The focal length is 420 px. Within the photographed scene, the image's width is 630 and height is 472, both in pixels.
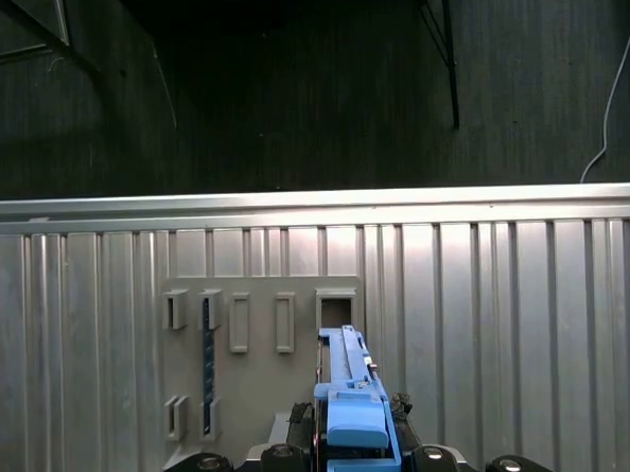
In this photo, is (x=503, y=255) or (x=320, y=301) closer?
(x=320, y=301)

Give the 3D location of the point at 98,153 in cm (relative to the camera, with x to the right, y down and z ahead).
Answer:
(-67.2, -25.6, 130.8)

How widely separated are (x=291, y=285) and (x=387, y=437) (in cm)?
31.4

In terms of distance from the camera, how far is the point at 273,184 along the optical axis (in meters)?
1.26

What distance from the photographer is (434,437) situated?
16.87 inches

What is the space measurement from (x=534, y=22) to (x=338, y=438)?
1452 millimetres

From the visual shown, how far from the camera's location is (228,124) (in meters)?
1.28

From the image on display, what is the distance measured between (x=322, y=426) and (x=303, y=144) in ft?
3.86

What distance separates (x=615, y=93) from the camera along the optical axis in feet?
3.97

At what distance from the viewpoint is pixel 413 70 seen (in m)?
1.24

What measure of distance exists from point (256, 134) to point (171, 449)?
995 mm

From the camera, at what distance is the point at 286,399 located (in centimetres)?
42.6

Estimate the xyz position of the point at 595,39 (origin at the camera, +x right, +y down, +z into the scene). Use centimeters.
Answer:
(82.7, -57.9, 122.0)

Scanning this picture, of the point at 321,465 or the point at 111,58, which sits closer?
the point at 321,465

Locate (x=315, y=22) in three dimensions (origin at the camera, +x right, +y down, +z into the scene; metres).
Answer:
(0.002, -0.641, 1.268)

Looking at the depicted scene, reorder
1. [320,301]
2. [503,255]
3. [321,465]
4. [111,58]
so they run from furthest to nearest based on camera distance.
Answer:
[111,58]
[503,255]
[320,301]
[321,465]

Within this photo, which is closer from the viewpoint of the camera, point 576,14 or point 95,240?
point 95,240

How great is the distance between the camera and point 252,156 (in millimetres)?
1270

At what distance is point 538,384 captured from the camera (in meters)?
0.43

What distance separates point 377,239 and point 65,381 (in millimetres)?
365

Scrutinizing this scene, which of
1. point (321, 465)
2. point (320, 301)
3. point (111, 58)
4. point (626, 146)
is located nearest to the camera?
point (321, 465)

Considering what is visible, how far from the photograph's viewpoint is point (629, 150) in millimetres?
1201

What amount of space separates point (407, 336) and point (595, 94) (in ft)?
3.89
